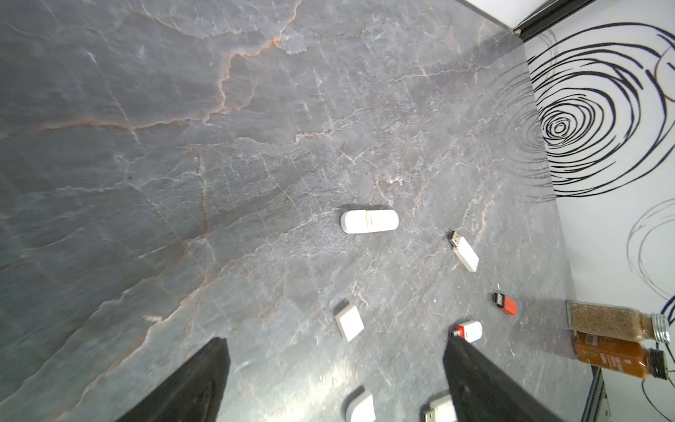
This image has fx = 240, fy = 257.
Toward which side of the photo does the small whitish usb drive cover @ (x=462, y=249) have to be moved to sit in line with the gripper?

left

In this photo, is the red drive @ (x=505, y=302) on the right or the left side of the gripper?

right

